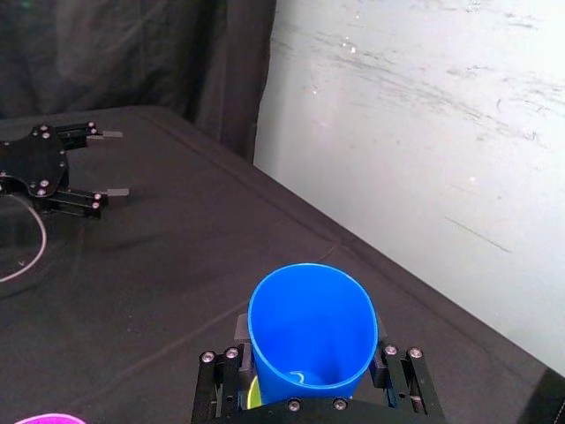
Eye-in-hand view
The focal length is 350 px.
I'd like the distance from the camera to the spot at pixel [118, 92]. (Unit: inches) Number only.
28.5
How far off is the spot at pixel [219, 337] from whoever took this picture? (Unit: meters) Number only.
0.326
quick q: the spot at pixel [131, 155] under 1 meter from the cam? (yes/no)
Yes
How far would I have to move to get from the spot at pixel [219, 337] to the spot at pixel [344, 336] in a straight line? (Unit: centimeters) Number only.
18.1
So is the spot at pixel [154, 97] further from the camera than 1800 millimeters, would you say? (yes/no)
No
